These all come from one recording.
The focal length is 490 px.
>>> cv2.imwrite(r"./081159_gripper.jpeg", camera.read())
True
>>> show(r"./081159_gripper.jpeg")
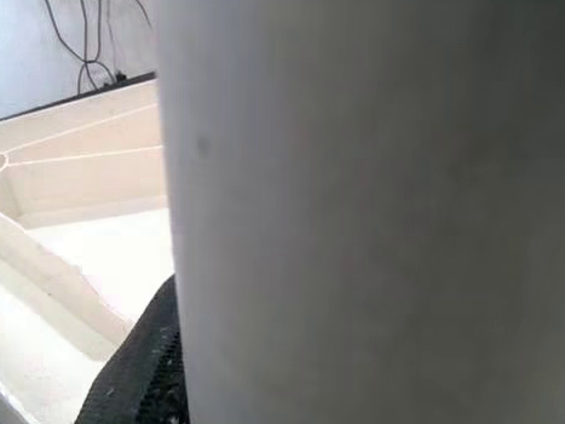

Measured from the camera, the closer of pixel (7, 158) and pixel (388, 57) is pixel (388, 57).
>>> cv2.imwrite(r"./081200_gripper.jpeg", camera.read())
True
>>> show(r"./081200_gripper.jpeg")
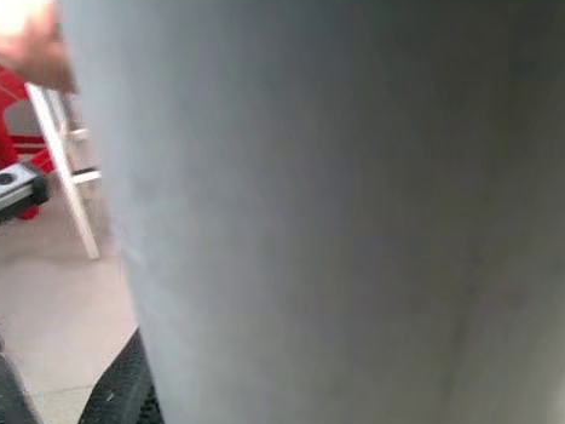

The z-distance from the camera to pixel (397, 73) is four centimetres.
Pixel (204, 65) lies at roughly four centimetres from the camera.
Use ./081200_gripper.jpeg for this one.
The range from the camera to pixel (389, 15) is four centimetres.
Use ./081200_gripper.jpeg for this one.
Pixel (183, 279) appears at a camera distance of five centimetres.
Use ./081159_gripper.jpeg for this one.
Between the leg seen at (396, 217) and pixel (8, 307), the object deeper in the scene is pixel (8, 307).
